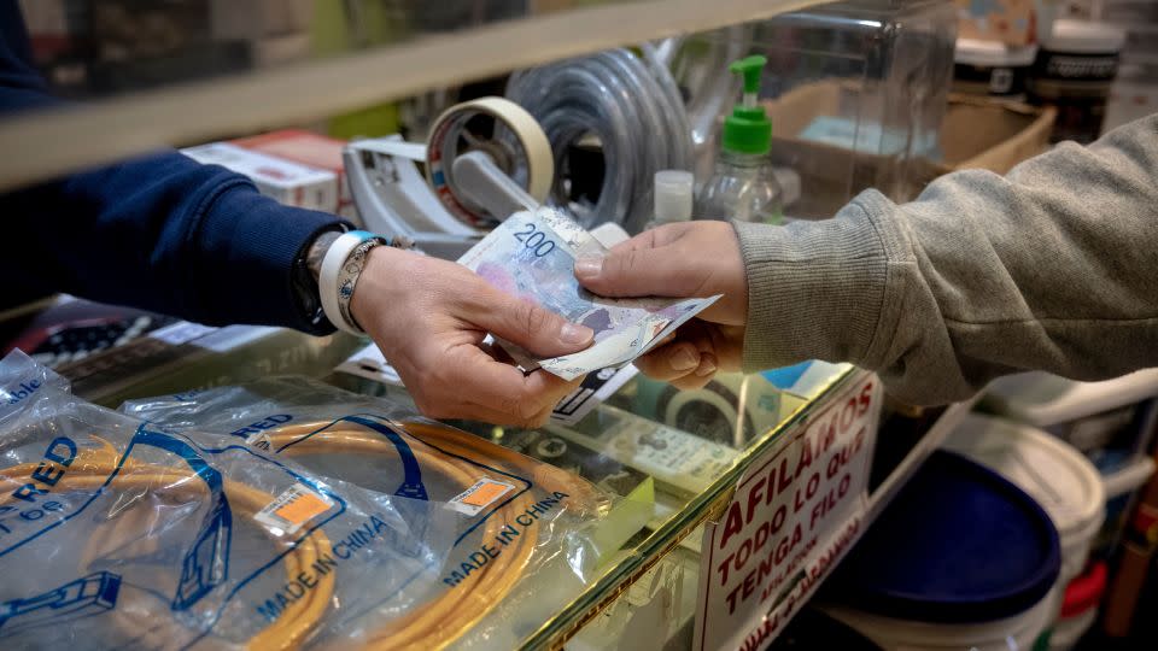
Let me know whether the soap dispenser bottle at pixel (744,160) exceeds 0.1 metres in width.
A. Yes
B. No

B.

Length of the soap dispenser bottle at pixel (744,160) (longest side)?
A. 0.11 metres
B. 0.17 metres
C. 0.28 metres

B.

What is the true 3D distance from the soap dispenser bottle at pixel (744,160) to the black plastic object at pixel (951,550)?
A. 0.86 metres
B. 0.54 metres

B.

